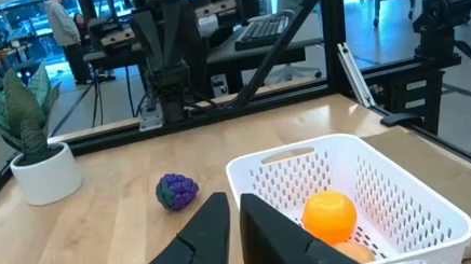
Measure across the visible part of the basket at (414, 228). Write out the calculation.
Actual size ≈ 21.6 cm
Edge pixels: (257, 153), (463, 250)
Apparent size = sqrt((463 - 257)^2 + (250 - 153)^2) = 228 px
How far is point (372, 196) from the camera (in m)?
0.357
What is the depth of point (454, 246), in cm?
22.6
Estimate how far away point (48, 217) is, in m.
0.540
